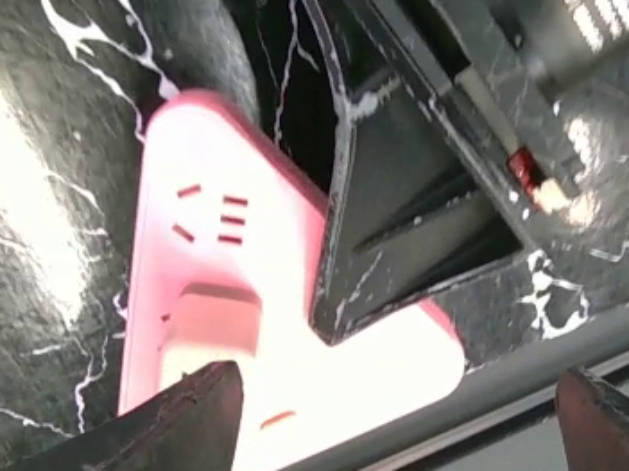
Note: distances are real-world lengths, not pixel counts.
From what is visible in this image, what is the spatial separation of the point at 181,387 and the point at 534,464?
0.258m

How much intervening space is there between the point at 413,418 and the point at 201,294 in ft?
0.427

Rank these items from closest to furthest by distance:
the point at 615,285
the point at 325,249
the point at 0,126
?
the point at 325,249
the point at 0,126
the point at 615,285

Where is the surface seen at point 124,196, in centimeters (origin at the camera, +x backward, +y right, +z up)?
(-25.1, -6.4, 1.3)

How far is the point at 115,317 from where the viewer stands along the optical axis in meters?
0.264

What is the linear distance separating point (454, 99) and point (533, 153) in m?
0.025

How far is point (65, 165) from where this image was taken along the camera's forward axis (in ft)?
0.802

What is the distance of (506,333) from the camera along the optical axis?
0.997 feet

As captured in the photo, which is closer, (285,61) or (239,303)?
(239,303)

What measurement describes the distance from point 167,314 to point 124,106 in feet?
0.230

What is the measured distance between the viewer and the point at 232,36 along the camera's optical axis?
9.58 inches

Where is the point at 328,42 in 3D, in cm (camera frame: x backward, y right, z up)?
(-18.2, 0.4, 4.9)

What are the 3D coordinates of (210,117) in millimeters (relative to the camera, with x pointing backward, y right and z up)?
(-217, -30, 35)

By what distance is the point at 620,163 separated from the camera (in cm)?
29.0

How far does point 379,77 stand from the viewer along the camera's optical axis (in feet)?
0.609

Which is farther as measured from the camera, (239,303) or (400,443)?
(400,443)

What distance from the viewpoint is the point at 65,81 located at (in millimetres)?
237

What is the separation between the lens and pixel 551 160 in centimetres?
18.3

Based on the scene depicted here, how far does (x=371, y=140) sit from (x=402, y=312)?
0.207ft

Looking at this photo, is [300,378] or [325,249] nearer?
[325,249]

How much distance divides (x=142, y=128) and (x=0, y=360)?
0.097 meters

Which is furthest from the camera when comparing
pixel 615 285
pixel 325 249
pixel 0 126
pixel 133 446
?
pixel 615 285

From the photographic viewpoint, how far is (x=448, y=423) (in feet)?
1.034
